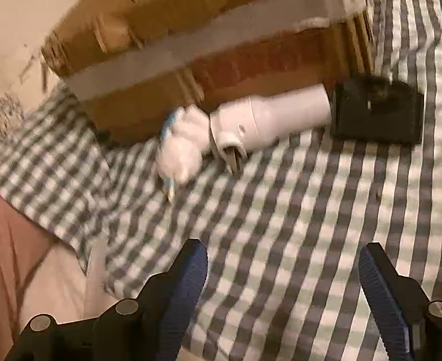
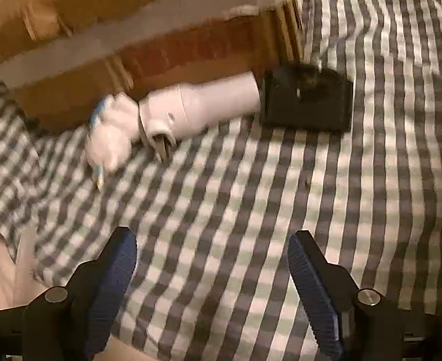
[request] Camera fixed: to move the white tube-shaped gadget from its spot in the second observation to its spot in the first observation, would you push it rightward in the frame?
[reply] yes
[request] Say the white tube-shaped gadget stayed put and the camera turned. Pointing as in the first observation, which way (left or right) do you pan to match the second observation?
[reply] right
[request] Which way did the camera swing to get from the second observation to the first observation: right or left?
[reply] left
